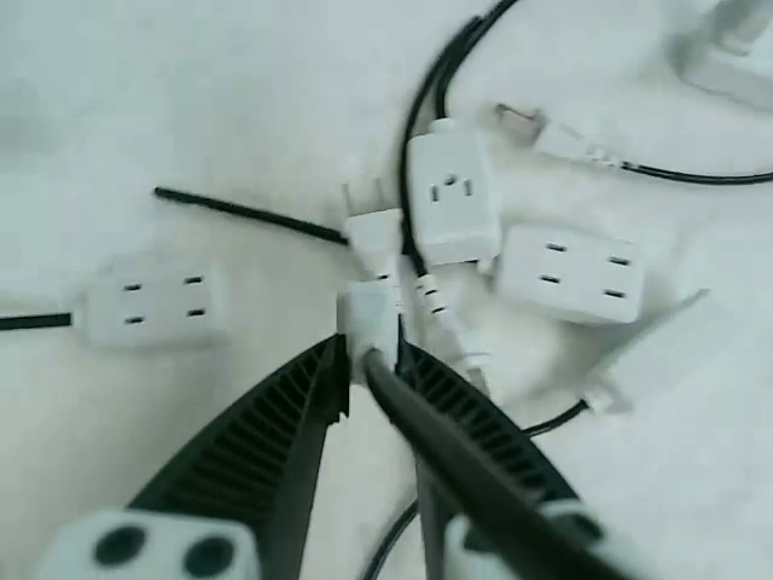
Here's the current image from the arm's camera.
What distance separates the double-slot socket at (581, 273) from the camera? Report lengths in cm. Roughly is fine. 19 cm
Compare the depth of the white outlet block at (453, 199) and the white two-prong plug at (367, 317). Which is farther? the white outlet block
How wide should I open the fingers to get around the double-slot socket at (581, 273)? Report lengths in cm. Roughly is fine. 3 cm
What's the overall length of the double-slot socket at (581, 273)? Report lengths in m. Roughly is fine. 0.05 m
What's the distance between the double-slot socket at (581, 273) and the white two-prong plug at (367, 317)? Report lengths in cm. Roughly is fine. 10 cm
